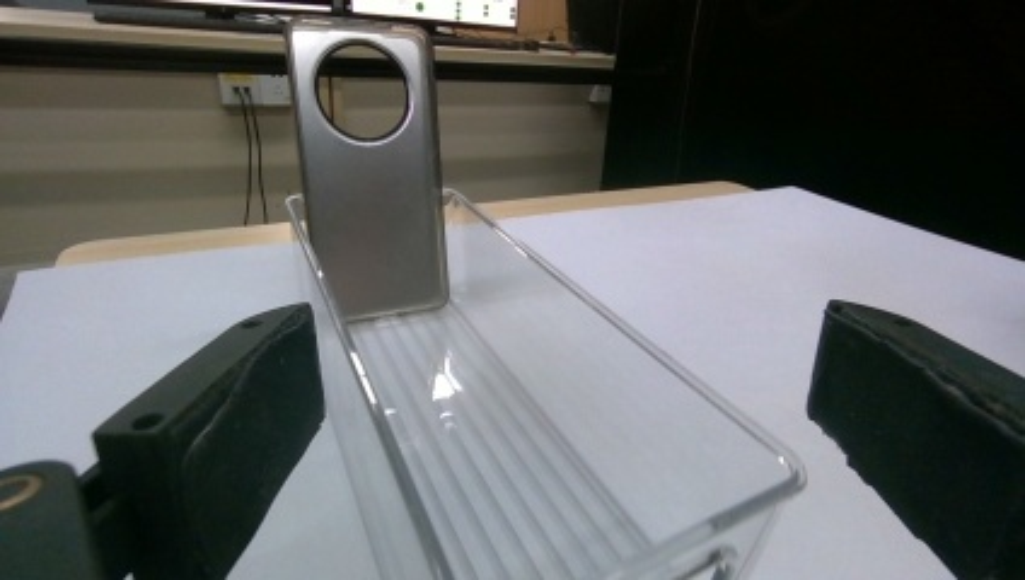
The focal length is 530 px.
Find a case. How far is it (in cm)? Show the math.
Pixel: (368, 206)
Edges: (303, 172), (438, 159)
Size in the image = √((438 - 303)² + (172 - 159)²) = 136 px
Real size ≈ 7.5 cm
Distance = focal length × real size / size in the image = 530 × 7.5 / 136 = 29.2 cm
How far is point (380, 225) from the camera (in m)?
0.306
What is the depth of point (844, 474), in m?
0.239
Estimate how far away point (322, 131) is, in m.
0.278
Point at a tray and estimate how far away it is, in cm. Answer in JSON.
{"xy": [726, 465], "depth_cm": 16.1}
